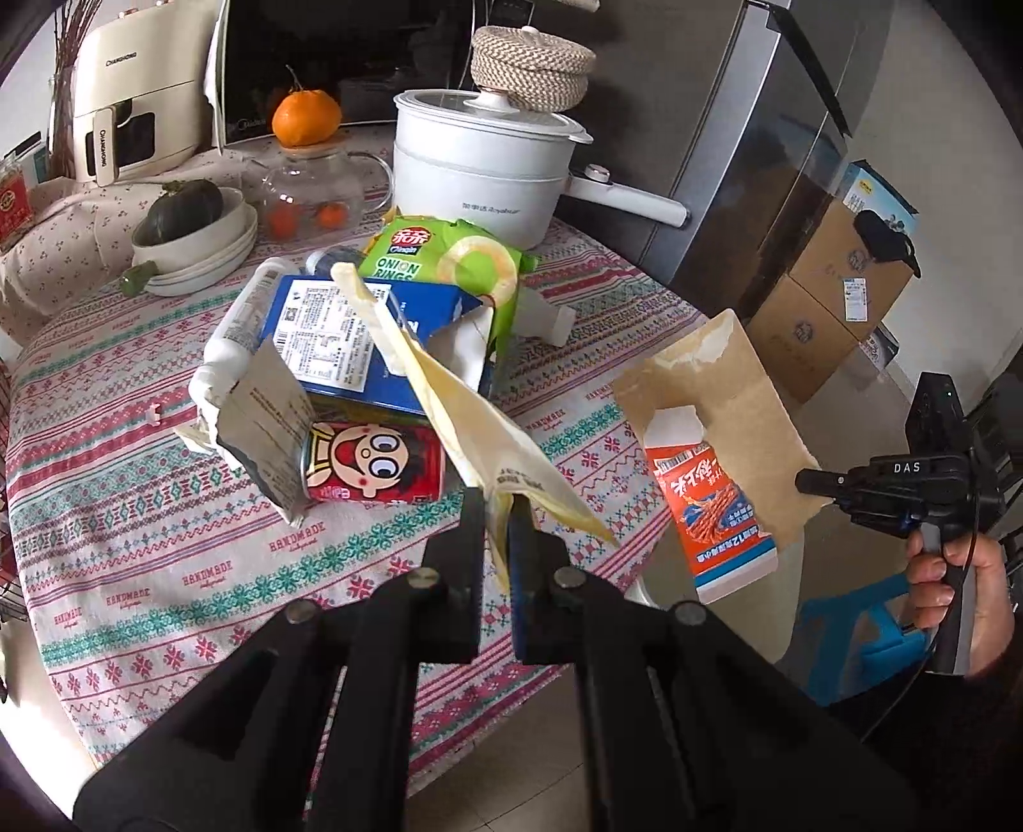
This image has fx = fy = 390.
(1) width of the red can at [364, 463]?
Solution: About 4.7 cm across.
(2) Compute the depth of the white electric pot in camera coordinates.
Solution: 35.4 cm, roughly.
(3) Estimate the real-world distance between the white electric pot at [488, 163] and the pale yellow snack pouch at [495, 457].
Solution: About 34.2 cm, straight-line.
